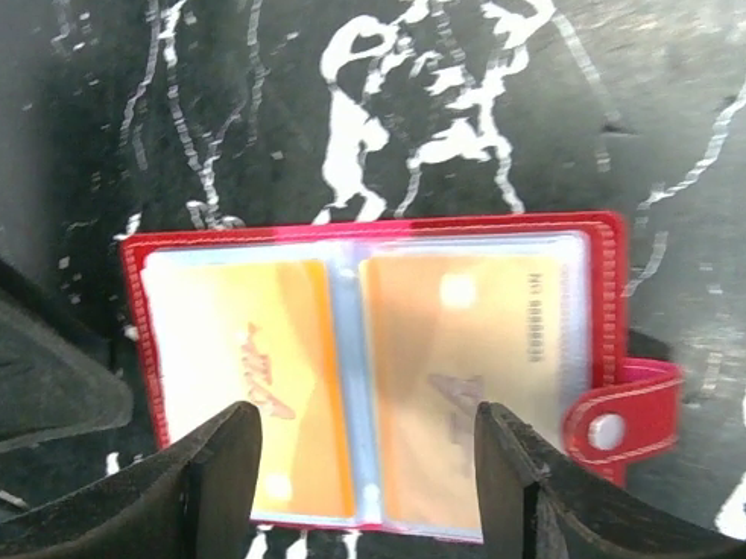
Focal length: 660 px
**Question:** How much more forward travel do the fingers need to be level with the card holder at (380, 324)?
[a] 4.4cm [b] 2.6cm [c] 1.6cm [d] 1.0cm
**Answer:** [a]

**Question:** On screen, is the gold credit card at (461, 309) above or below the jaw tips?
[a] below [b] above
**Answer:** [b]

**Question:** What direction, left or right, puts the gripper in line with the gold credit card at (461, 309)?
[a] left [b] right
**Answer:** [b]

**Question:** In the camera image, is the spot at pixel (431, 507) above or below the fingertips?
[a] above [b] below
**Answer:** [b]

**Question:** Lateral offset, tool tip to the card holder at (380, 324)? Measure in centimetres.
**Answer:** 0.3cm to the right

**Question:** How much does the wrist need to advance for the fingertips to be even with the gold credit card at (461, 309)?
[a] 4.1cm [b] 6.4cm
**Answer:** [a]

